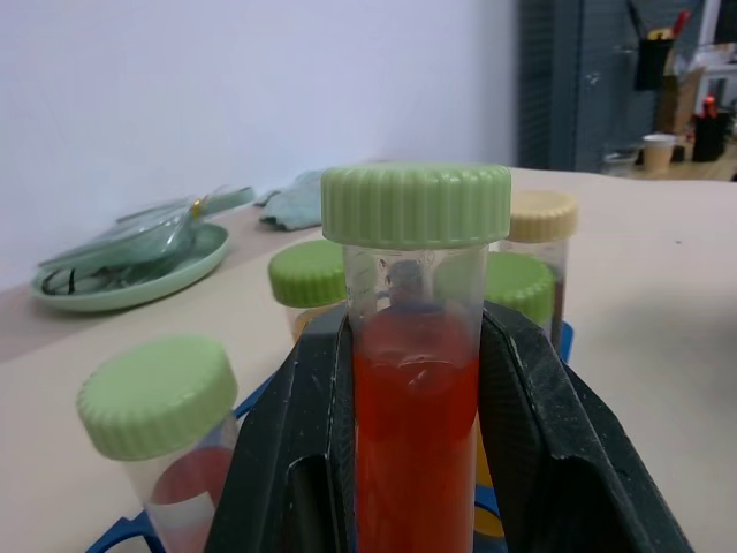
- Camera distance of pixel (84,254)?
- Estimated at 0.427 m.
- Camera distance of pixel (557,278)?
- Estimated at 0.189 m.
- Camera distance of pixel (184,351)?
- Estimated at 0.116 m.
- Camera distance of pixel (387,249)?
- Estimated at 0.072 m.
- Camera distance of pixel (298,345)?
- Estimated at 0.078 m.
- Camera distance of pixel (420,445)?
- Estimated at 0.084 m.
